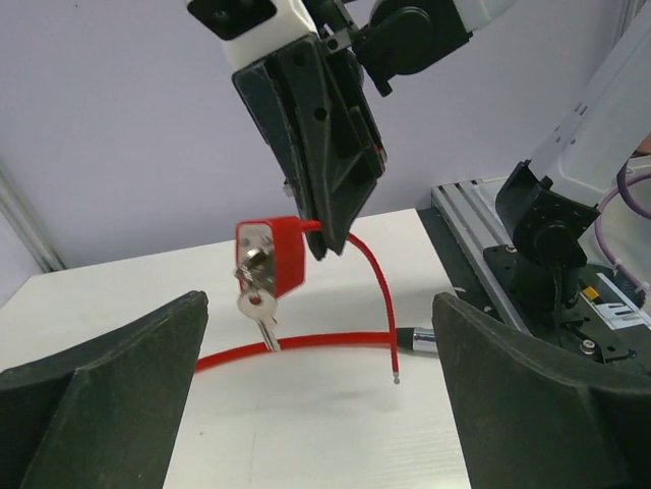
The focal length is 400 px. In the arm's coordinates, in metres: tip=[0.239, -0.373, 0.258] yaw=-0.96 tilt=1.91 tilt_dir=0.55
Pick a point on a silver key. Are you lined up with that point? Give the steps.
Silver key: at (260, 304)
Going straight down, the gripper lands: below the picture
Error right in the picture ≈ -0.023 m
Error up in the picture ≈ 0.002 m
Picture right, in the arm's axes = (cos(yaw), sin(yaw)) = (cos(-0.96), sin(-0.96)) = (0.574, -0.819)
Picture up, in the arm's axes = (-sin(yaw), cos(yaw)) = (0.819, 0.574)
Move = error right * picture right + error up * picture up = -0.023 * (0.574, -0.819) + 0.002 * (0.819, 0.574) = (-0.012, 0.020) m
Goal = tip + move = (0.239, -0.373) + (-0.012, 0.020) = (0.227, -0.353) m
Length of the move = sqrt((-0.012)^2 + 0.020^2) = 0.023 m
Lined up (within 0.02 m)? 0.023 >= 0.02, so no
